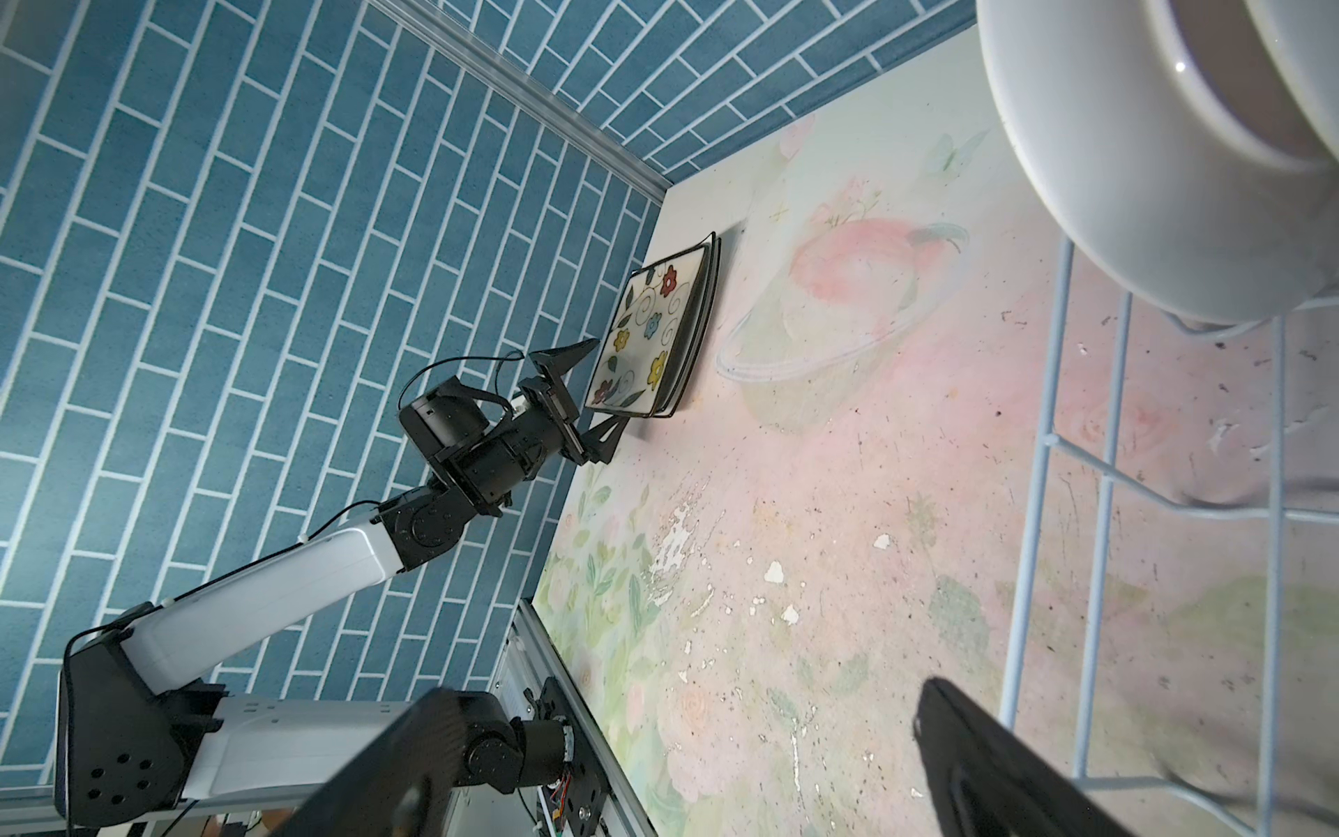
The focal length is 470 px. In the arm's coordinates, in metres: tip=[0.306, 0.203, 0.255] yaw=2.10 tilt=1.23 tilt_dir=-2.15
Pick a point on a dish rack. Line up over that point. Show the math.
Dish rack: at (1132, 780)
Going straight down, the gripper lands at: (1076, 726)
Error right in the picture ≈ 0.012 m
Error up in the picture ≈ -0.020 m
Picture right, in the arm's axes = (cos(yaw), sin(yaw)) = (cos(2.10), sin(2.10)) = (-0.505, 0.863)
Picture up, in the arm's axes = (-sin(yaw), cos(yaw)) = (-0.863, -0.505)
Move = error right × picture right + error up × picture up = 0.012 × (-0.505, 0.863) + (-0.020) × (-0.863, -0.505) = (0.011, 0.020) m
Goal = tip + move = (0.306, 0.203) + (0.011, 0.020) = (0.317, 0.223) m
Distance to move = √(0.011² + 0.020²) = 0.023 m
Lined up before moving (within 0.02 m)? 0.023 ≥ 0.02, so no
